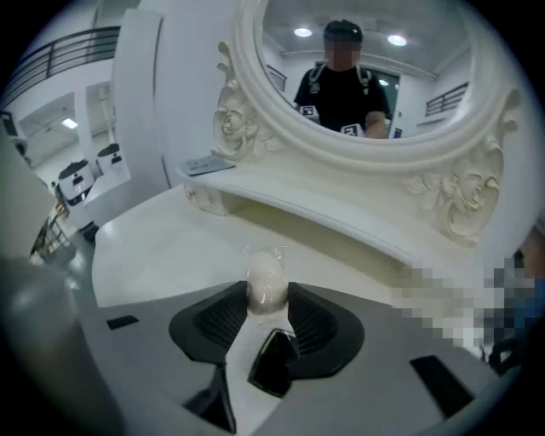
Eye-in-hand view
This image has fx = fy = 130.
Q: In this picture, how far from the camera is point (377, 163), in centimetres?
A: 15.7 cm
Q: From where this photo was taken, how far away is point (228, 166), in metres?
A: 0.285 m
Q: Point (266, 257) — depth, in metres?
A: 0.120 m
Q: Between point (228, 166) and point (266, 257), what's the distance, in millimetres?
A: 250 mm
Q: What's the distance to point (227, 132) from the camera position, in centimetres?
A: 26.6 cm
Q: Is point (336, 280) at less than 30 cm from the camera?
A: yes
